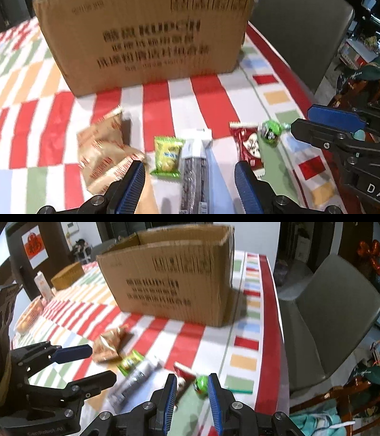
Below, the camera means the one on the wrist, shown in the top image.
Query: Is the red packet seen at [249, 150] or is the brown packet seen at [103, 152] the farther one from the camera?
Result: the red packet
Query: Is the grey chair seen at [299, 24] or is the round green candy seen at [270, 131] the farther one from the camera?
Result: the grey chair
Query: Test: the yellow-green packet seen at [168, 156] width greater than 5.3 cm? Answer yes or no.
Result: no
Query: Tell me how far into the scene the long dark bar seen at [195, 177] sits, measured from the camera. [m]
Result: ~0.167 m
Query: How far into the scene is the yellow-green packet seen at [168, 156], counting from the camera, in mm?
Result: ~177 mm
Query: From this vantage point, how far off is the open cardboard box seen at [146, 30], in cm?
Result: ~17.6 cm
